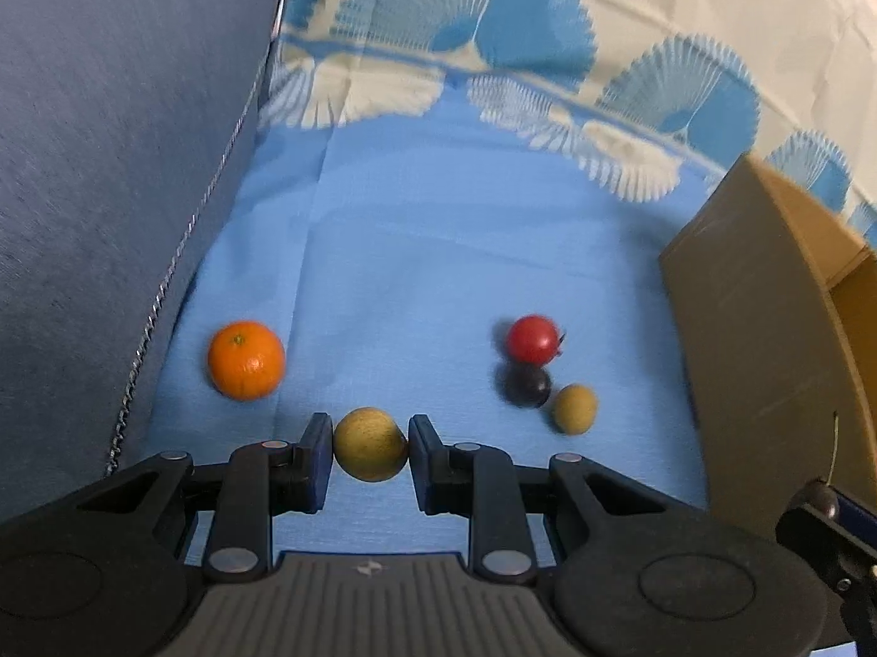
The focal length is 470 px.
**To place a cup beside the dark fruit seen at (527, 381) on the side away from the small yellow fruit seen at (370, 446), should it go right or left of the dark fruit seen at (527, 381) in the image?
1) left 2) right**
2) right

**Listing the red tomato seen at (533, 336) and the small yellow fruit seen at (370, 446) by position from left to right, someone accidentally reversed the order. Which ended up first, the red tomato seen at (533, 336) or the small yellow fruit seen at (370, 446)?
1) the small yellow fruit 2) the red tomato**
2) the red tomato

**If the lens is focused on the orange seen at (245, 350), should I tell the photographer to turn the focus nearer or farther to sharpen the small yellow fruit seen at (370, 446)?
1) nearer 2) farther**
1) nearer

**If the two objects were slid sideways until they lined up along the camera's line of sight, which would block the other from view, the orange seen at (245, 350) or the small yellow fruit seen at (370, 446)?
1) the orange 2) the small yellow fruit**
2) the small yellow fruit

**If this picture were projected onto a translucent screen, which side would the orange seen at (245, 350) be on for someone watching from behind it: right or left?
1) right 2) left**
1) right

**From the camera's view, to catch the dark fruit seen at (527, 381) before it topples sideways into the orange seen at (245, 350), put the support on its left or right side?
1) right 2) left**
2) left

